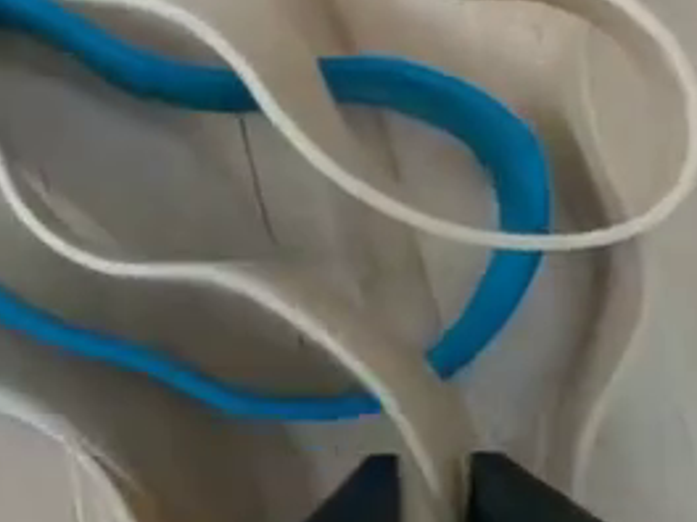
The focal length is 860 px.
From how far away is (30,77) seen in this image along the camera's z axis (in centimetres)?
11.5

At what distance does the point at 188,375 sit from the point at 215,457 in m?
0.012

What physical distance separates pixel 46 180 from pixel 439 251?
5.3 cm

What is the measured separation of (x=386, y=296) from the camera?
0.388 feet

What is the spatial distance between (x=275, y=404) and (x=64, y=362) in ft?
0.091

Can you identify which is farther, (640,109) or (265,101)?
(640,109)

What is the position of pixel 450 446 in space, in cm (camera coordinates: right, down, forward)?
(1.3, 2.5, 11.0)

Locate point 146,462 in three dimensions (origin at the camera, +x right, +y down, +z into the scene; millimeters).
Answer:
(-27, 27, 111)

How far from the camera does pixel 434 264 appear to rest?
0.393 feet

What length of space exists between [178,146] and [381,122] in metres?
0.028

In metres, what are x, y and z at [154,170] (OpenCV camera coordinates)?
(-0.026, -0.012, 0.116)

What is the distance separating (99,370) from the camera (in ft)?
0.363

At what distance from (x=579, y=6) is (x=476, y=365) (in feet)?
0.164

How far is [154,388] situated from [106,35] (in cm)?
4.4

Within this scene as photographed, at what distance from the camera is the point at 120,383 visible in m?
0.111

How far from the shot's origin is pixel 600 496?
12.0 centimetres

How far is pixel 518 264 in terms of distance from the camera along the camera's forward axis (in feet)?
0.368

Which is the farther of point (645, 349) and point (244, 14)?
point (645, 349)

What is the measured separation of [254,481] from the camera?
0.113 m

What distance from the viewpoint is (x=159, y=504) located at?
0.363 feet

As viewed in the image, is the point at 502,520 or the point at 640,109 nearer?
the point at 502,520
